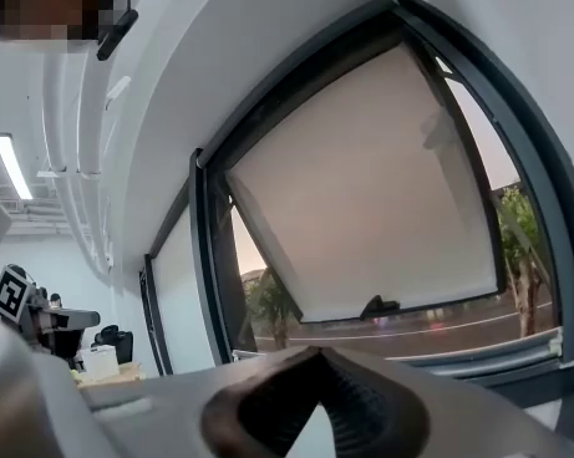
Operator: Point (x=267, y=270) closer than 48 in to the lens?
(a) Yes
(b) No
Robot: (a)
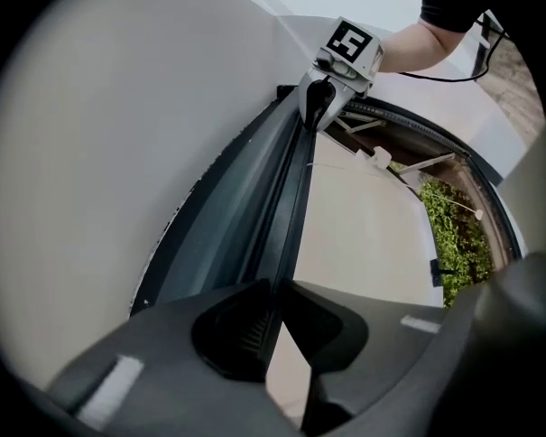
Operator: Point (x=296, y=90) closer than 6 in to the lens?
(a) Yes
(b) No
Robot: (b)
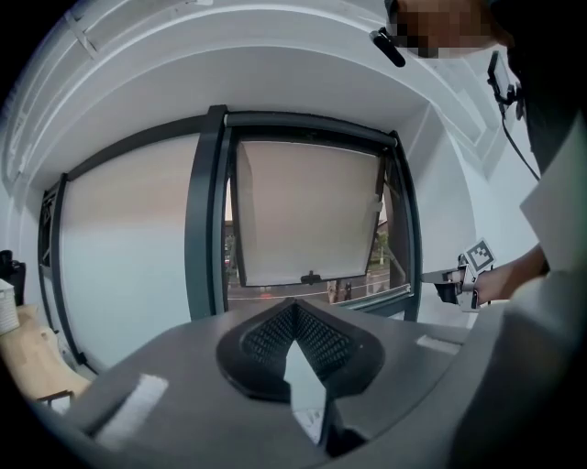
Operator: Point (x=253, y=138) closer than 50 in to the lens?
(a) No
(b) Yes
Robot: (b)
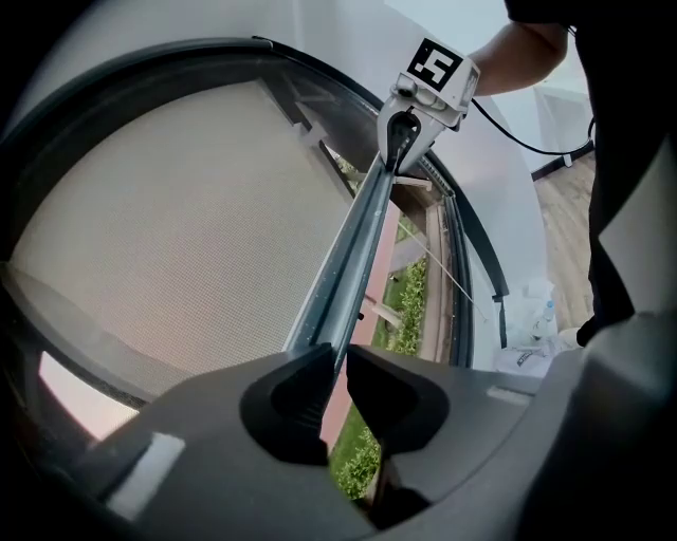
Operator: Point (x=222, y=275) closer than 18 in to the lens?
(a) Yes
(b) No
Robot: (a)
